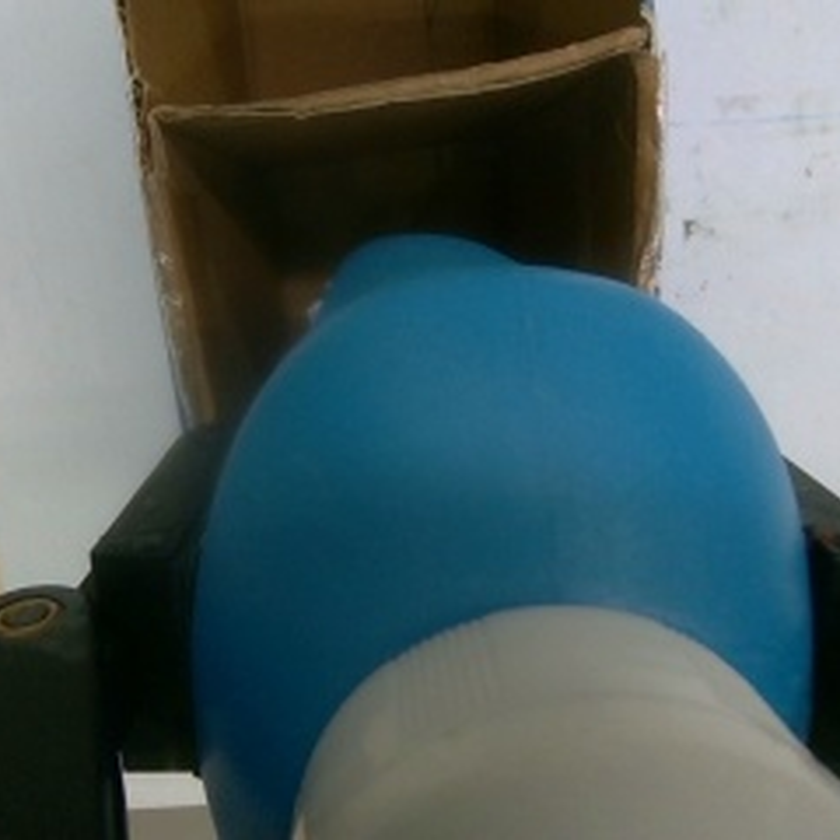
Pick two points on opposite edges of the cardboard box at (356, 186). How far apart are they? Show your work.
True size ≈ 10.0 cm
Endpoints: (151, 212), (655, 149)
Size in pixels = sqrt((655 - 151)^2 + (212 - 149)^2) = 508 px
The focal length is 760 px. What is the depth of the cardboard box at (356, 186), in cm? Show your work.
Depth = focal length * true size / size in pixels = 760 * 10.0 / 508 = 15.0 cm
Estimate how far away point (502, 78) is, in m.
0.147
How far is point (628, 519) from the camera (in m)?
0.069
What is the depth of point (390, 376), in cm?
7.5
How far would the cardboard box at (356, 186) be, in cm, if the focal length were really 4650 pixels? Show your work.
Depth = focal length * true size / size in pixels = 4650 * 10.0 / 508 = 91.5 cm
